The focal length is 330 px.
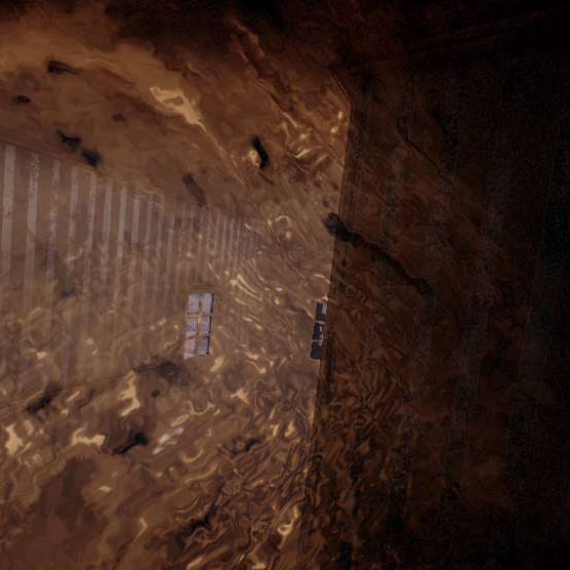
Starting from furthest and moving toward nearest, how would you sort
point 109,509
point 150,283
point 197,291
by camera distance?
point 197,291 > point 150,283 > point 109,509

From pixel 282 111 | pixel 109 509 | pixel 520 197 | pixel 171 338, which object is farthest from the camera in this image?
pixel 171 338

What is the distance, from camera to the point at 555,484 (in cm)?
130

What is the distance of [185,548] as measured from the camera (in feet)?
9.88

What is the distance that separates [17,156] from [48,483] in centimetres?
371

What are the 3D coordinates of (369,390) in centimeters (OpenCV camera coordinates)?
(44, 55, 169)

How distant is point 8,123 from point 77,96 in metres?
1.42

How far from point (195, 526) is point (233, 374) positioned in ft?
13.7

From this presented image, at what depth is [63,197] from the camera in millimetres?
4143

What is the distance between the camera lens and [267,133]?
3083mm

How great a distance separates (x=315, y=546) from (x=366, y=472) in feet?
1.94

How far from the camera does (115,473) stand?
4008 millimetres

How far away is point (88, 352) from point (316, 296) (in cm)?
437

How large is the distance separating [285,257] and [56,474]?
555 cm

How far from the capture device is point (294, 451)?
4938 mm

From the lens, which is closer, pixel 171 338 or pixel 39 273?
pixel 39 273

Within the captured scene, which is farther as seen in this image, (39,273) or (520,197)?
(39,273)

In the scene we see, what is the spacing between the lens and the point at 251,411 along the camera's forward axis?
621cm

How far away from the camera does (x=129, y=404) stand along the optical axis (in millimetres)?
5185

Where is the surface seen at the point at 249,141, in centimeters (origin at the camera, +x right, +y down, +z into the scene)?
(-35, -141, 333)

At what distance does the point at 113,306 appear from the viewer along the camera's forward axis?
4.84 m

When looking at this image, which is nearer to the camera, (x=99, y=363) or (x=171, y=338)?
(x=99, y=363)

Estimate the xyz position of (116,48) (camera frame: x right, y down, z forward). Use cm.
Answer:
(-104, -145, 210)
